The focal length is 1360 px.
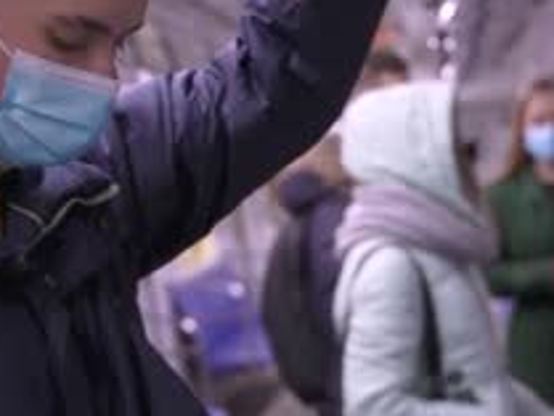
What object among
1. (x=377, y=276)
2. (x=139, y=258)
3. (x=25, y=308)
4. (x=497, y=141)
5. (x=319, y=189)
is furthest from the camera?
(x=497, y=141)

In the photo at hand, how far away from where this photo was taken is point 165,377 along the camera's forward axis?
53.9 inches

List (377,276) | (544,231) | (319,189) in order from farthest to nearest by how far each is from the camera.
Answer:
(544,231) > (319,189) > (377,276)

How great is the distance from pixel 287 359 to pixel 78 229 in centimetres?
199

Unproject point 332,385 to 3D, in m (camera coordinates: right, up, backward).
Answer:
(0.12, -0.38, -2.91)

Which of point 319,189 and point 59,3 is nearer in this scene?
point 59,3

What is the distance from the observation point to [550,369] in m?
4.39

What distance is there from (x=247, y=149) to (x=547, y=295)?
2995mm

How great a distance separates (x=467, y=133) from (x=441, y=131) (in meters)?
0.16

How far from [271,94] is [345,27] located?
11 cm

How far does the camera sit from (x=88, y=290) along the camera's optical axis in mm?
1335

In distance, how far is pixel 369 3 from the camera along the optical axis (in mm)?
1551

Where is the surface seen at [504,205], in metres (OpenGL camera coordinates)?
(0.74, 0.01, -4.47)

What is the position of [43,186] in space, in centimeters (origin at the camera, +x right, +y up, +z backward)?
(-23, 2, -136)

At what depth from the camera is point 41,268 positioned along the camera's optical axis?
127 cm

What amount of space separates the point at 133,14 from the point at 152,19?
5.25 m

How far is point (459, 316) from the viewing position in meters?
2.71

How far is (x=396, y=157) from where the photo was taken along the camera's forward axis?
2.78 meters

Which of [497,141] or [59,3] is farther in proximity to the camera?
[497,141]

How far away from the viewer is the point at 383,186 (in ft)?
8.98

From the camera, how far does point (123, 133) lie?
1.59m

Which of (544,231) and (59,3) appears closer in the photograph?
(59,3)

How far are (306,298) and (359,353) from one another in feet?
2.18
